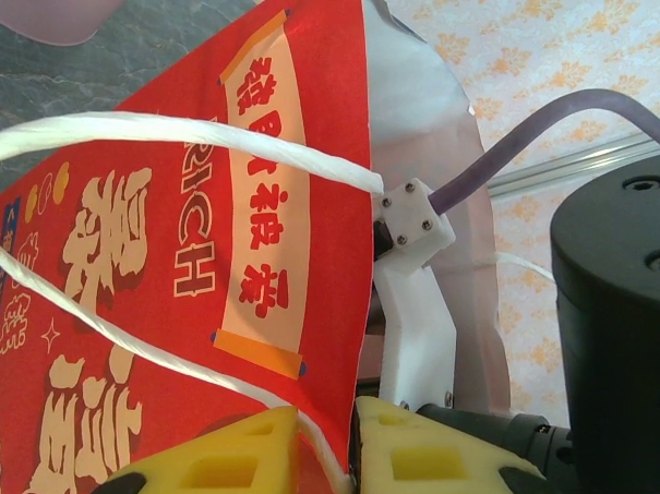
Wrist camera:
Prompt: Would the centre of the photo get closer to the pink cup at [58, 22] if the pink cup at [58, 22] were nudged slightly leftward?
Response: No.

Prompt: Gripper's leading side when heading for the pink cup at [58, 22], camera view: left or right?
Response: Left.

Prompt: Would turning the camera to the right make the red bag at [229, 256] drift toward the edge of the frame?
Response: Yes.

